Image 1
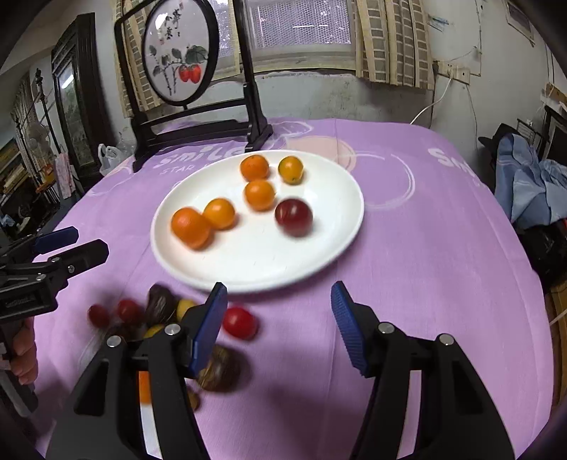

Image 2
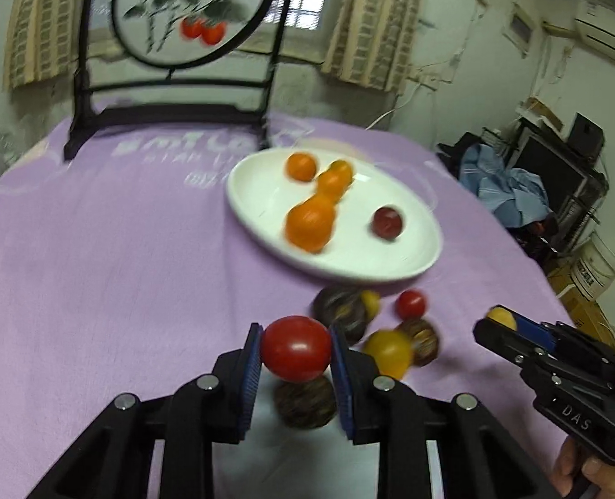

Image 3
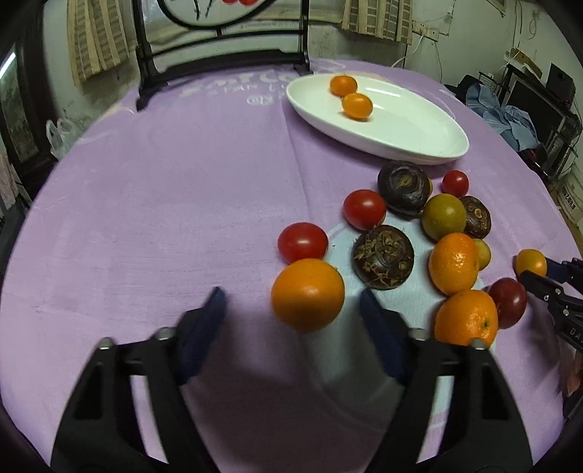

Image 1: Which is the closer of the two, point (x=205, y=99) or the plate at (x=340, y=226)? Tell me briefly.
The plate at (x=340, y=226) is the nearer one.
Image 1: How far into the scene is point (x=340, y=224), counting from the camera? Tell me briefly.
That's 229 mm.
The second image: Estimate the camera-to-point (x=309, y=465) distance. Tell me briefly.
I'd say 132 mm.
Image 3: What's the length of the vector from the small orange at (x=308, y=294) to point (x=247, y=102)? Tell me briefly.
My estimate is 290 mm.
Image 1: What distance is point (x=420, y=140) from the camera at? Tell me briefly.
Maybe 364 mm.
